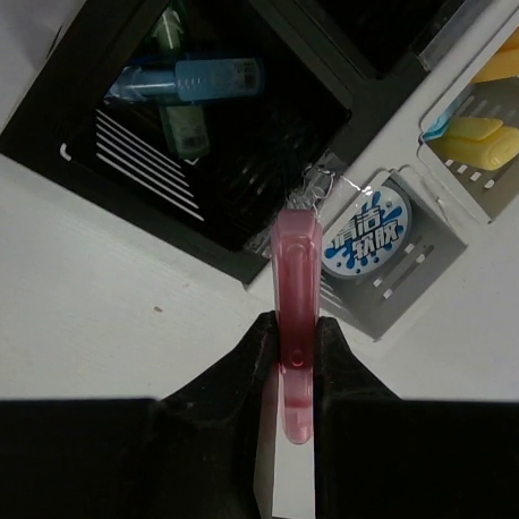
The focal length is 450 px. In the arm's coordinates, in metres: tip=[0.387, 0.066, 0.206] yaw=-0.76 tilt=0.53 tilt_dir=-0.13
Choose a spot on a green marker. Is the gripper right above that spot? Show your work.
Green marker: at (185, 126)
Where the gripper would land: (248, 248)
Gap right in the picture: about -0.005 m
Gap up in the picture: about 0.033 m
Picture right, in the arm's axes = (cos(yaw), sin(yaw)) = (cos(-0.76), sin(-0.76)) = (0.725, -0.689)
Picture up, in the arm's axes = (-sin(yaw), cos(yaw)) = (0.689, 0.725)
Move = gap right * picture right + gap up * picture up = -0.005 * (0.725, -0.689) + 0.033 * (0.689, 0.725) = (0.019, 0.027) m
Target = tip + move = (0.387, 0.066) + (0.019, 0.027) = (0.406, 0.093) m
Distance to move = sqrt(0.019^2 + 0.027^2) = 0.033 m
Lined up (within 0.02 m)? 0.033 >= 0.02, so no
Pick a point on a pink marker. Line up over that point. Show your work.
Pink marker: at (296, 294)
Where the gripper would land: (248, 248)
Gap right in the picture: about -0.006 m (as if seen from straight overhead; perspective puts the point's pixel right of the landing spot)
Gap up in the picture: about 0.023 m (as if seen from straight overhead; perspective puts the point's pixel below the landing spot)
Picture right, in the arm's axes = (cos(yaw), sin(yaw)) = (cos(-0.76), sin(-0.76)) = (0.725, -0.689)
Picture up, in the arm's axes = (-sin(yaw), cos(yaw)) = (0.689, 0.725)
Move = gap right * picture right + gap up * picture up = -0.006 * (0.725, -0.689) + 0.023 * (0.689, 0.725) = (0.011, 0.021) m
Target = tip + move = (0.387, 0.066) + (0.011, 0.021) = (0.398, 0.087) m
Distance to move = sqrt(0.011^2 + 0.021^2) = 0.024 m
Lined up before the move (within 0.02 m)? 0.024 >= 0.02, so no
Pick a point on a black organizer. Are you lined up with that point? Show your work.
Black organizer: at (66, 134)
Where the gripper would land: (248, 248)
Gap right in the picture: about -0.056 m
Gap up in the picture: about 0.057 m
Picture right, in the arm's axes = (cos(yaw), sin(yaw)) = (cos(-0.76), sin(-0.76)) = (0.725, -0.689)
Picture up, in the arm's axes = (-sin(yaw), cos(yaw)) = (0.689, 0.725)
Move = gap right * picture right + gap up * picture up = -0.056 * (0.725, -0.689) + 0.057 * (0.689, 0.725) = (-0.001, 0.080) m
Target = tip + move = (0.387, 0.066) + (-0.001, 0.080) = (0.386, 0.146) m
Distance to move = sqrt((-0.001)^2 + 0.080^2) = 0.080 m
Lined up (within 0.02 m)? 0.080 >= 0.02, so no
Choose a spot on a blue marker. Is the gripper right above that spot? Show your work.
Blue marker: at (201, 78)
Where the gripper would land: (248, 248)
Gap right in the picture: about 0.004 m
Gap up in the picture: about 0.058 m
Picture right, in the arm's axes = (cos(yaw), sin(yaw)) = (cos(-0.76), sin(-0.76)) = (0.725, -0.689)
Picture up, in the arm's axes = (-sin(yaw), cos(yaw)) = (0.689, 0.725)
Move = gap right * picture right + gap up * picture up = 0.004 * (0.725, -0.689) + 0.058 * (0.689, 0.725) = (0.043, 0.039) m
Target = tip + move = (0.387, 0.066) + (0.043, 0.039) = (0.430, 0.105) m
Distance to move = sqrt(0.043^2 + 0.039^2) = 0.058 m
Lined up (within 0.02 m)? 0.058 >= 0.02, so no
